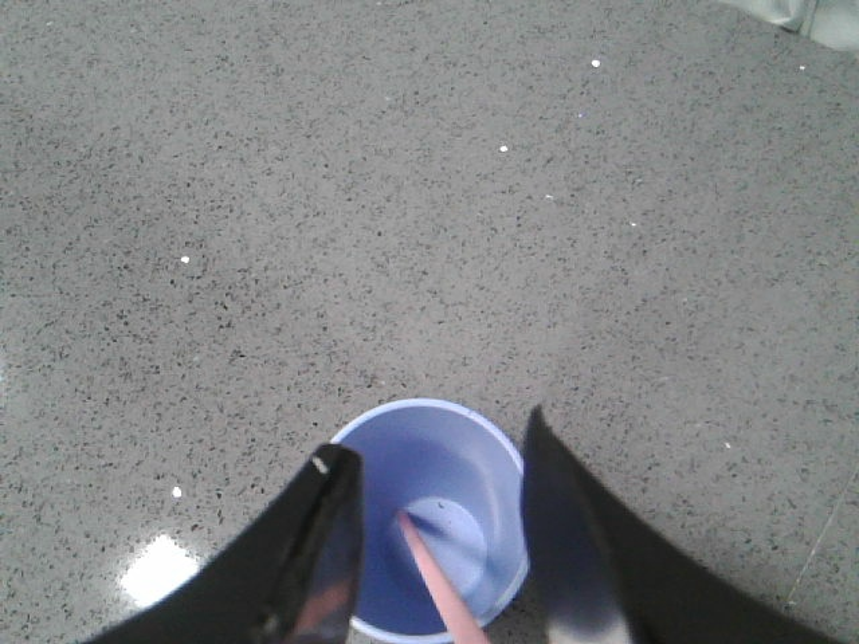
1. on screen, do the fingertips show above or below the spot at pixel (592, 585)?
above
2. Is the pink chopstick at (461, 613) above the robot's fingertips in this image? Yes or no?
no
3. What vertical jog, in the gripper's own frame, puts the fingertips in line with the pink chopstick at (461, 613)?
1.9 inches down
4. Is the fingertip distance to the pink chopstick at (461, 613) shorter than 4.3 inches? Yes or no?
yes
